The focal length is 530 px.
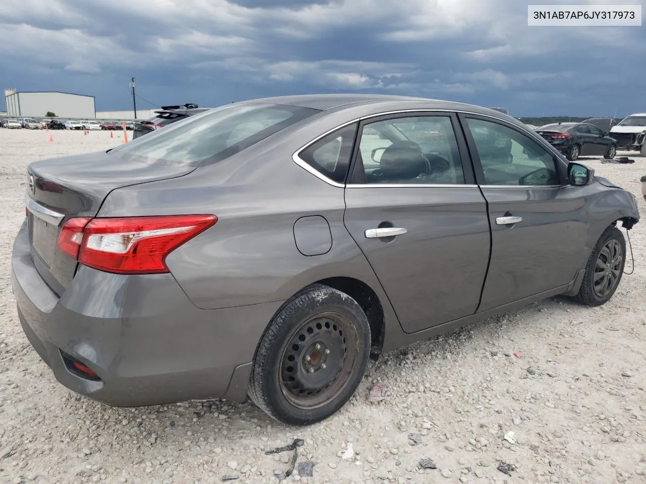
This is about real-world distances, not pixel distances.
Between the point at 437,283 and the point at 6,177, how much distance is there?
11.8 metres

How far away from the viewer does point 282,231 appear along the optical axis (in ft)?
7.70

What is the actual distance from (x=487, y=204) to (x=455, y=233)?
38 cm

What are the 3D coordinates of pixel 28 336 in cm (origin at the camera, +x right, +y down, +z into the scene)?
(-146, 47, 262)

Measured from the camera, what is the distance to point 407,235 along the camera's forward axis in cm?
280

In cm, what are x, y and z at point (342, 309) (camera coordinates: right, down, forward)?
(10, 34, 264)

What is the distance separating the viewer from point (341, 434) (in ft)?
8.84

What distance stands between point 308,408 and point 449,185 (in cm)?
150

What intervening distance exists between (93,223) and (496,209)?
232cm

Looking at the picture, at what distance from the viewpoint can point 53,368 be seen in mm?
2320

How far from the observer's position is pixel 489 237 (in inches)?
127

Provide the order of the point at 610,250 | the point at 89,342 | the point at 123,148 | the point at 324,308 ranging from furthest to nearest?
the point at 610,250 > the point at 123,148 > the point at 324,308 > the point at 89,342

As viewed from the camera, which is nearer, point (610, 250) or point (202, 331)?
point (202, 331)

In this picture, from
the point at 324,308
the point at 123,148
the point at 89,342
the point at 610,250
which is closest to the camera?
the point at 89,342

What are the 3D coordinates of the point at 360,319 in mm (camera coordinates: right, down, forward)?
(192, 404, 2738)

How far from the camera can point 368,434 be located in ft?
8.86

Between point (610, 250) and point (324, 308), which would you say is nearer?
point (324, 308)

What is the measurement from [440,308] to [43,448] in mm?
2196

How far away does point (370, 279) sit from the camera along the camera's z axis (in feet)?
8.80

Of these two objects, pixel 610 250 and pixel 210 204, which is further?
pixel 610 250

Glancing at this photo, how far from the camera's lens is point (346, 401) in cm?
286

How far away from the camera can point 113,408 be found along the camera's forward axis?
2.81 metres

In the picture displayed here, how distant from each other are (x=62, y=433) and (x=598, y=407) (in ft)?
9.40
